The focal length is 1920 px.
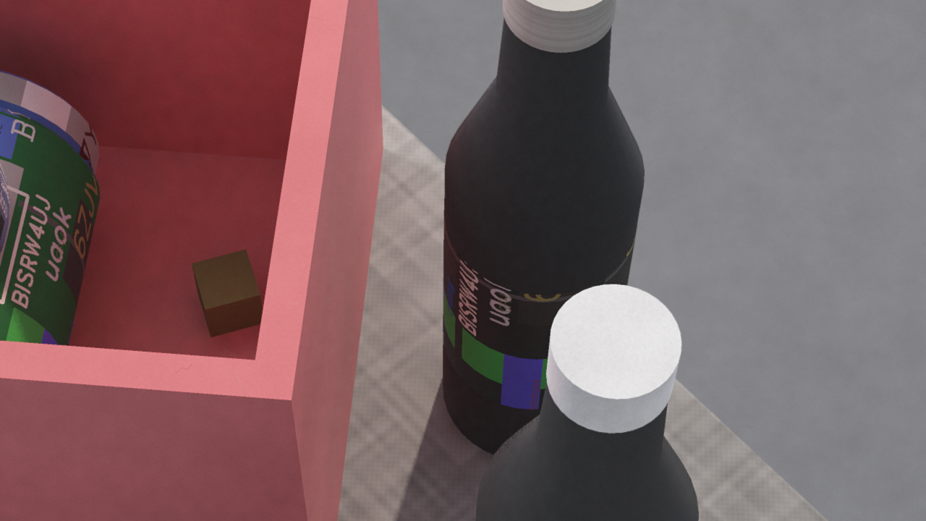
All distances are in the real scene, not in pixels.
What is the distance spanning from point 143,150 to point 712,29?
1.190 meters

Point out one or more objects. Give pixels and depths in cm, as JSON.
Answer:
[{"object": "block", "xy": [228, 293], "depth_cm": 68.4}]

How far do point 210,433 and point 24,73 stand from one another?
0.239 meters

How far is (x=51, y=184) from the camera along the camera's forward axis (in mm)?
647

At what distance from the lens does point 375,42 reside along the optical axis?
2.206 ft

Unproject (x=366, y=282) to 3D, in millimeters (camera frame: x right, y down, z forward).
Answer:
(-36, 8, 713)

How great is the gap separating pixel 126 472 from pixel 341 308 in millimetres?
104

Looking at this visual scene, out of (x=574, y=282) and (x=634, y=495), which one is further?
(x=574, y=282)

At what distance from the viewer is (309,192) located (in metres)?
0.531

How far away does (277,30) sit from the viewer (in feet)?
2.203

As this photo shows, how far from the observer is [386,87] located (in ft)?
5.958

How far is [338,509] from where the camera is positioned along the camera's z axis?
26.13 inches

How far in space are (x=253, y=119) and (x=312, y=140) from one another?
18.3 centimetres

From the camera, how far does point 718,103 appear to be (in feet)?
5.943

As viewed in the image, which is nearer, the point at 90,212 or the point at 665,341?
the point at 665,341

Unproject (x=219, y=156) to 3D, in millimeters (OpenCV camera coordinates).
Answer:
(-94, -40, 740)

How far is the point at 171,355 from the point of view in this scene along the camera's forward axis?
0.503m

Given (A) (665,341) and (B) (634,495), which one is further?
(B) (634,495)
